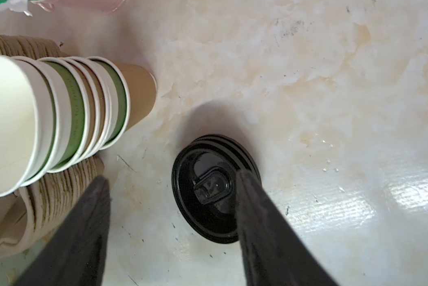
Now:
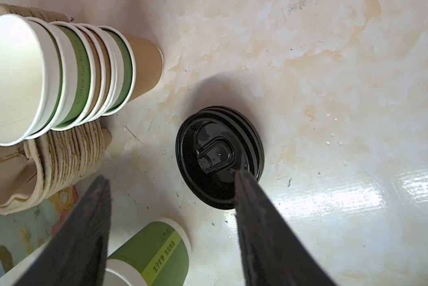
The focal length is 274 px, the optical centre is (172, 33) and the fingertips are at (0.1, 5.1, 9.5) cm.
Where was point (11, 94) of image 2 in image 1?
[0, 136]
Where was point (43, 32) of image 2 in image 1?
[34, 72]
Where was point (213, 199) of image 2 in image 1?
[211, 233]
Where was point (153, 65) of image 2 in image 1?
[146, 93]
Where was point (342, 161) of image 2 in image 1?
[338, 188]
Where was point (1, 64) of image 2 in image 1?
out of view
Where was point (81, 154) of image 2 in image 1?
[73, 189]
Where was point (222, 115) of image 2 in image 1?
[218, 145]
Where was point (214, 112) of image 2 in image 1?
[210, 143]
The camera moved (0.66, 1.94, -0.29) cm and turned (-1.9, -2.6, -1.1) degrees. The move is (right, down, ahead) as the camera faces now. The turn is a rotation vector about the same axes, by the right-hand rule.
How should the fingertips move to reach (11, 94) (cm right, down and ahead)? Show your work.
Same point in image 1: (0, 136)
Lens distortion: small, but non-square pixels can throw off triangulation
Depth by eye ≈ 22.9 cm
Right of the camera ≈ -13.4 cm
Down from the camera ≈ 4.7 cm
From the fingertips = (right, down, depth) - fingertips = (-13.4, 4.7, 22.9) - (0.1, 5.1, 9.5) = (-13.5, -0.4, 13.4) cm
Between the fingers? no
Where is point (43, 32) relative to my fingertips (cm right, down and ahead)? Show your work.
Same point in image 1: (34, 72)
Lens distortion: small, but non-square pixels can throw off triangulation
Depth by eye ≈ 20.5 cm
Right of the camera = (x - centre x) * depth / focal length = (43 - 172) * 20.5 / 274 = -9.7 cm
Down from the camera = (y - centre y) * depth / focal length = (32 - 33) * 20.5 / 274 = -0.1 cm
From the fingertips = (right, down, depth) - fingertips = (-9.7, -0.1, 20.5) - (0.1, 5.1, 9.5) = (-9.8, -5.2, 11.0) cm
Between the fingers? no
